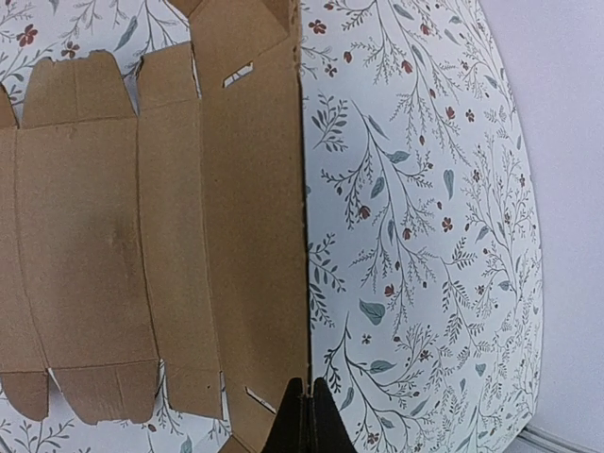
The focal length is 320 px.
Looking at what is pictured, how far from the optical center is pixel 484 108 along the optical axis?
35.5cm

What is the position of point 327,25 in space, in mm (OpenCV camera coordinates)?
(22, -185, 259)

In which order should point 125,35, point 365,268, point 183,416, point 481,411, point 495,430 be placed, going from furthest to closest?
point 495,430, point 481,411, point 365,268, point 183,416, point 125,35

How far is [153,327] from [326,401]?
171 millimetres

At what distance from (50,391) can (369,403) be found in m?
0.28

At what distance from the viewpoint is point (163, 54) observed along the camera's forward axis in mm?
185

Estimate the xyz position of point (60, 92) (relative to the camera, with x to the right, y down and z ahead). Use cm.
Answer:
(-16.4, -8.9, 16.1)

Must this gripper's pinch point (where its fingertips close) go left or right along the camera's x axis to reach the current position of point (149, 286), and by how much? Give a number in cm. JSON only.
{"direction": "left", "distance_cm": 10.6}

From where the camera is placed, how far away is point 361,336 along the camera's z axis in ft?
0.90

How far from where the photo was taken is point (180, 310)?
0.670ft

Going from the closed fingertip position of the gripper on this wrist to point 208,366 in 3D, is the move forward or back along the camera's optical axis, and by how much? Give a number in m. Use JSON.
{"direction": "forward", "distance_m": 0.114}

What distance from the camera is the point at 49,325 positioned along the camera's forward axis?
165 mm

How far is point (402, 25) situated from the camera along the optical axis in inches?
11.74

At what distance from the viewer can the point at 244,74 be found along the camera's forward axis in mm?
141

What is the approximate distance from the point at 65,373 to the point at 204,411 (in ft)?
0.36

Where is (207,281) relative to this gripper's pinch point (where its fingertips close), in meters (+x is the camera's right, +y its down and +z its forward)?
(-0.066, -0.015, 0.113)

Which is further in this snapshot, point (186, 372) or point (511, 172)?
point (511, 172)

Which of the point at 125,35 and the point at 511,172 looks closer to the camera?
the point at 125,35

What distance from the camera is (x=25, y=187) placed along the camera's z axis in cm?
15.7

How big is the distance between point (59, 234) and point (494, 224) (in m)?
0.44

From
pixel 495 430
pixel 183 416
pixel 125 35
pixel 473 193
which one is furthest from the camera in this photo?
pixel 495 430

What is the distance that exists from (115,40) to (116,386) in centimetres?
25.6

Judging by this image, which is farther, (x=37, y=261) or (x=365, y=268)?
(x=365, y=268)

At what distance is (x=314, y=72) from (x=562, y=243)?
17.61 inches

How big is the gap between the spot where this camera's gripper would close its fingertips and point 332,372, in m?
0.19

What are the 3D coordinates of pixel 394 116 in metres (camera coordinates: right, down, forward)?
(0.087, -0.103, 0.289)

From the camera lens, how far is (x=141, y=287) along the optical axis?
7.79 inches
